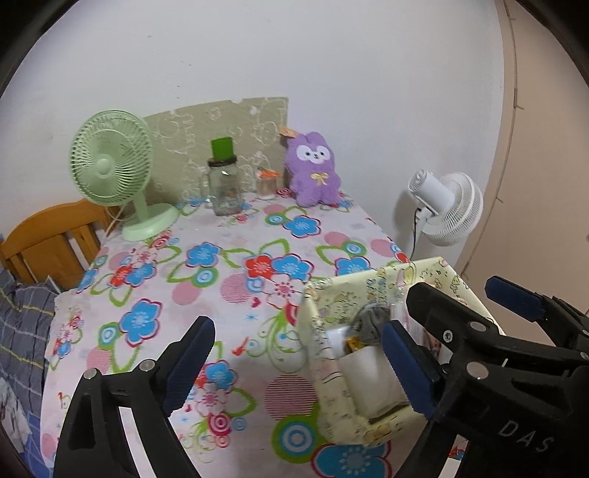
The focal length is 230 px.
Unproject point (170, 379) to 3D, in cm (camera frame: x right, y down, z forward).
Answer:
(-4.6, 4.4, 6.4)

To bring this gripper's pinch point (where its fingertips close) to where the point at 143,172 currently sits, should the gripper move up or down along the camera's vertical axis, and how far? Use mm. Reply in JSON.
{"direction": "up", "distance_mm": 206}

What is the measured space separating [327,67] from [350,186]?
40.8 cm

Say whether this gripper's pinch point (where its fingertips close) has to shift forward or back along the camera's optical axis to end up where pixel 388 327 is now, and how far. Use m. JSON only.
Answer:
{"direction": "back", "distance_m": 0.028}

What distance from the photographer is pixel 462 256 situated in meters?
1.09

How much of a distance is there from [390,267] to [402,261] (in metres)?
0.19

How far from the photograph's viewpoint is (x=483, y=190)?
899mm

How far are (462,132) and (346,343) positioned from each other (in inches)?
39.77

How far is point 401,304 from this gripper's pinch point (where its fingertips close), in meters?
0.11

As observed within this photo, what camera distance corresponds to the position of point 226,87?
1.479 feet

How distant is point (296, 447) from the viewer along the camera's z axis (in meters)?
0.17

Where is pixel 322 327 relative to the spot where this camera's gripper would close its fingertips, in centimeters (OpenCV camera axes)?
(2.1, 2.3, 4.9)

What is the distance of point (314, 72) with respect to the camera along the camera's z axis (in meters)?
0.47

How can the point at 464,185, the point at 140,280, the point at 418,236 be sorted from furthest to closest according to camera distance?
the point at 418,236 > the point at 464,185 > the point at 140,280

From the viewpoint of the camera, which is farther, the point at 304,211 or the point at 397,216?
the point at 397,216

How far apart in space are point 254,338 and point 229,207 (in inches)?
13.65

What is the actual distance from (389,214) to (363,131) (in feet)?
1.19

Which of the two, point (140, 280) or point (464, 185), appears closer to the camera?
point (140, 280)

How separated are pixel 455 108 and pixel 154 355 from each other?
3.824 feet

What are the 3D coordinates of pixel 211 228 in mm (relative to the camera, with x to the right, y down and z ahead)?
(-196, -66, 488)

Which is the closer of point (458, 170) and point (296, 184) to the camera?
point (296, 184)

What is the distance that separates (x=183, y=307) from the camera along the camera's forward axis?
0.31 meters

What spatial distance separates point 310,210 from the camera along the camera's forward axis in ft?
1.81

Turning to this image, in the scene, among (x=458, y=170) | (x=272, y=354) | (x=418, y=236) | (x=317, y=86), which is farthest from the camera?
(x=458, y=170)

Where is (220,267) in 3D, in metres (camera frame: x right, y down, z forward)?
(-0.134, 0.019, 0.384)

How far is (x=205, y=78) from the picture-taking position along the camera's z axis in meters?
0.42

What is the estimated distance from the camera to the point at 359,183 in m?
0.73
